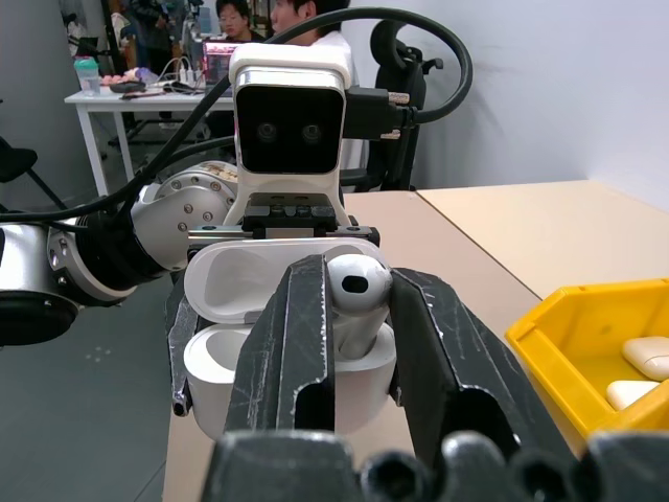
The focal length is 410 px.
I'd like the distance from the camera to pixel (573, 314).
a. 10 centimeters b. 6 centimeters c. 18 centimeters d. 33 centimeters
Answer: d.
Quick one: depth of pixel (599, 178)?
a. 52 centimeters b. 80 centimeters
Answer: b.
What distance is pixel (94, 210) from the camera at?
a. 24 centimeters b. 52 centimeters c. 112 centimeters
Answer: a.
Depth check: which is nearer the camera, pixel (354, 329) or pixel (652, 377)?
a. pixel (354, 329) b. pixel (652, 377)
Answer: a.
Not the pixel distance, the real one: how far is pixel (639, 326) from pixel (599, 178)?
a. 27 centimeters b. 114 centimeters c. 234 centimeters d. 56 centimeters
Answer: d.
